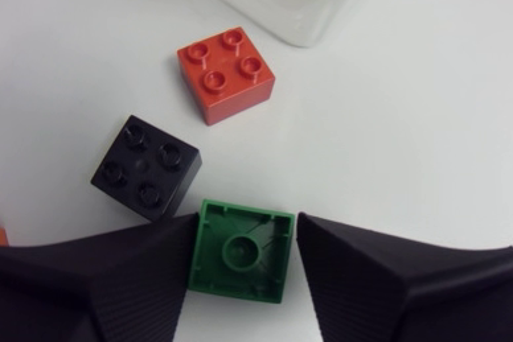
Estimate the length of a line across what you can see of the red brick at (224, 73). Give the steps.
True span ≈ 3.2 cm
Edge pixels: (190, 89), (261, 57)
Span in the image = √((261 - 190)² + (89 - 57)²) = 78 px
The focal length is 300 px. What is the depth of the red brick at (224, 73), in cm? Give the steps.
Distance = focal length × true span / span in the image = 300 × 3.2 / 78 = 12.3 cm
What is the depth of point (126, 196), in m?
0.101
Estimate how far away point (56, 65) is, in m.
0.136
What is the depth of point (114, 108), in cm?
13.0
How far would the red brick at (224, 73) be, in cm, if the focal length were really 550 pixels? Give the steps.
Distance = focal length × true span / span in the image = 550 × 3.2 / 78 = 22.6 cm
